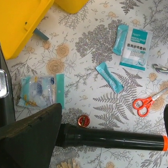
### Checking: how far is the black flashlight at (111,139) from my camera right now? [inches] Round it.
13

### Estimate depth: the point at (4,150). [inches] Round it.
3

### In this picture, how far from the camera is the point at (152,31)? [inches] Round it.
15

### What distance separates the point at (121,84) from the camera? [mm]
372

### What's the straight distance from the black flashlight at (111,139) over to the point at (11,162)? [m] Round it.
0.28

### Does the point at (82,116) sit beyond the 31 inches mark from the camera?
no

